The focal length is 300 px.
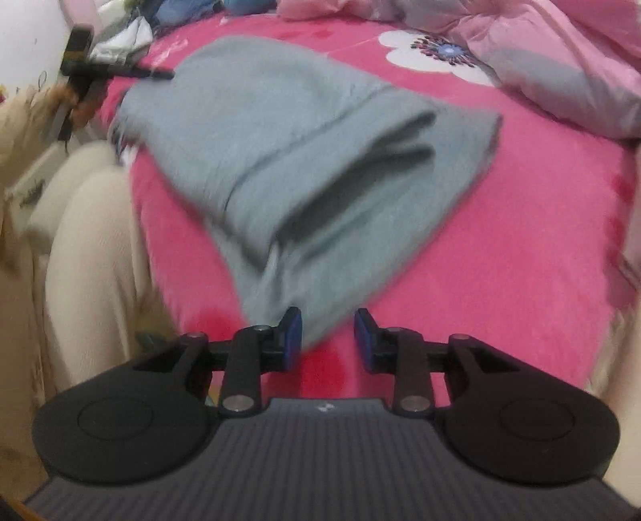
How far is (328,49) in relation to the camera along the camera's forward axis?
46.7 cm

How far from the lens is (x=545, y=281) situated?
182 millimetres

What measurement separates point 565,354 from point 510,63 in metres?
0.329

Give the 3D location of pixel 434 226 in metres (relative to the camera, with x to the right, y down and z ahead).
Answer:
(0.080, -0.018, 0.209)

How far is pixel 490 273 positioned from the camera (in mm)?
193

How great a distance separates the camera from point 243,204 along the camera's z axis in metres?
0.190

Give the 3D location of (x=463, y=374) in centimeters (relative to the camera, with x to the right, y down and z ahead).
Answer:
(3.8, 3.5, 7.2)

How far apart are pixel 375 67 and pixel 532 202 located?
1.037 feet

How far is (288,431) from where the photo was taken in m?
0.052

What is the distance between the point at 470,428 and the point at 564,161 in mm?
359

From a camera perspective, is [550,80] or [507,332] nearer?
[507,332]

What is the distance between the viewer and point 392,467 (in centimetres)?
4.2

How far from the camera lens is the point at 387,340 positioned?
10.3 cm

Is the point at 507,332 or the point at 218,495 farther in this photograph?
the point at 507,332

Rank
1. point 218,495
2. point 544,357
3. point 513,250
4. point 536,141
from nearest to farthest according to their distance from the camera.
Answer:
point 218,495 → point 544,357 → point 513,250 → point 536,141

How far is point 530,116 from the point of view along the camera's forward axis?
29.6cm

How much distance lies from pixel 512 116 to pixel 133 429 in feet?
1.429
